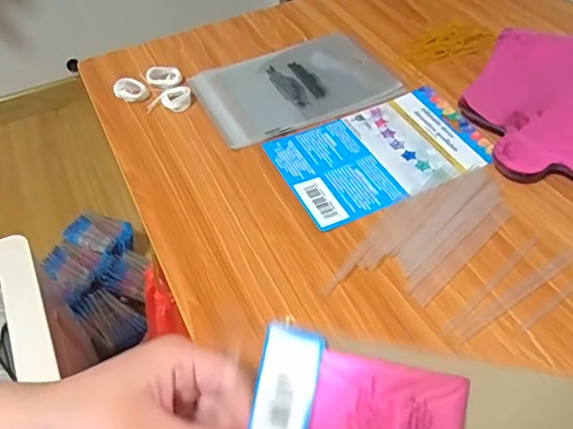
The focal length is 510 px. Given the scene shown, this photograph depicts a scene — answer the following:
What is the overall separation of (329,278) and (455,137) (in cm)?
19.6

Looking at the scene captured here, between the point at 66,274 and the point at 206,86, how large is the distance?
31.96 inches

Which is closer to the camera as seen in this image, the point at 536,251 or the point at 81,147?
the point at 536,251

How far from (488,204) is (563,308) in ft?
0.31

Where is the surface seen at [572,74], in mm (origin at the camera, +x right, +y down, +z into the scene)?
(276, -134, 494)

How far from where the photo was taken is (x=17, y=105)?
69.13 inches

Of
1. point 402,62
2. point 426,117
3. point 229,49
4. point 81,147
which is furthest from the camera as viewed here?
point 81,147

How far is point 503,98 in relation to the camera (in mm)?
473

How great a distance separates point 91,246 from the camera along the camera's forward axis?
1239mm

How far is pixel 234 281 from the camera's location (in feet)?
1.21

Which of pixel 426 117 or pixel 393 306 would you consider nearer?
pixel 393 306

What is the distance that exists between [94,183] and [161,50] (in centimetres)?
105.4

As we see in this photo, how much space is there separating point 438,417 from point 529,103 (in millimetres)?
341

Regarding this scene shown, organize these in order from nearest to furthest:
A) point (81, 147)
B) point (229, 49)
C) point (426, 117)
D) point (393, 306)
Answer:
point (393, 306) → point (426, 117) → point (229, 49) → point (81, 147)

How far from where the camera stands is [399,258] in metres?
0.37

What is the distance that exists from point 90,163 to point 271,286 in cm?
134.9

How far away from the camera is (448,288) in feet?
1.18

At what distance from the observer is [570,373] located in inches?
12.45

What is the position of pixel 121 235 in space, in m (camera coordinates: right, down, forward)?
(-0.394, 0.051, 1.228)

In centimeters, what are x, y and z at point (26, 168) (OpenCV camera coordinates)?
(-80.1, -14.1, 157.8)

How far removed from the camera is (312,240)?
1.299 feet

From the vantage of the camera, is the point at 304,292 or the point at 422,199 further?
the point at 422,199

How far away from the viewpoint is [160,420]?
258 millimetres
